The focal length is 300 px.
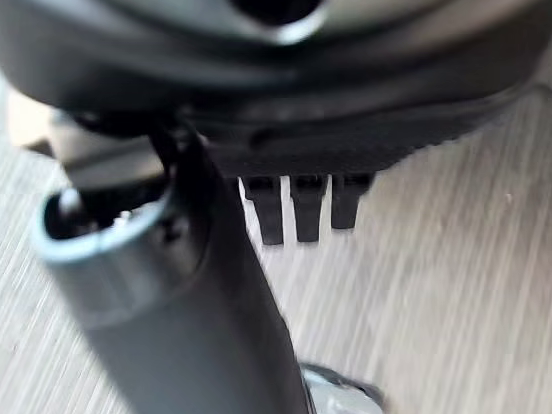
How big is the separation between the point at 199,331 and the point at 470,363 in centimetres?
66.0

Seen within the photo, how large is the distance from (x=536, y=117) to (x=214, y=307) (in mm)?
872

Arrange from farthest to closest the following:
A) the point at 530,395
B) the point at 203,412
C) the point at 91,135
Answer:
the point at 530,395 → the point at 203,412 → the point at 91,135

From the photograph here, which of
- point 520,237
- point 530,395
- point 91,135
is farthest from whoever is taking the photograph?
point 520,237

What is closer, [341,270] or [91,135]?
[91,135]

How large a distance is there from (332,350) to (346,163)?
1.892ft

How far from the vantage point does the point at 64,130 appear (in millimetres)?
53

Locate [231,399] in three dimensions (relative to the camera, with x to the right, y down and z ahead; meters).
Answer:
(-0.013, 0.056, 0.086)

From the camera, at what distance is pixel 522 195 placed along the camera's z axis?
0.623 m

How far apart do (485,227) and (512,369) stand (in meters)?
0.272

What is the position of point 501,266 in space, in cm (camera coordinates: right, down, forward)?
(45.4, 12.0, 58.1)

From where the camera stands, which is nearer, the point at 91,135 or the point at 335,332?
the point at 91,135

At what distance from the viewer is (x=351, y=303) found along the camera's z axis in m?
0.589

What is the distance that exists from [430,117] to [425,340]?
623mm

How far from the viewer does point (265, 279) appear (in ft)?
0.278

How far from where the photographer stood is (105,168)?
0.176ft

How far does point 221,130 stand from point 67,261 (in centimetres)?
3.4

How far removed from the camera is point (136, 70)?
0.159 ft

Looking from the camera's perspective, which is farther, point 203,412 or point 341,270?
point 341,270

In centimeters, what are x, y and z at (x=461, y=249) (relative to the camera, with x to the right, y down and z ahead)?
(38.1, 8.7, 59.8)

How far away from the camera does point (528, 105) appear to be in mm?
661

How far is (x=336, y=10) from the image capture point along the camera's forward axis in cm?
4.5

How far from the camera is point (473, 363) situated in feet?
1.763
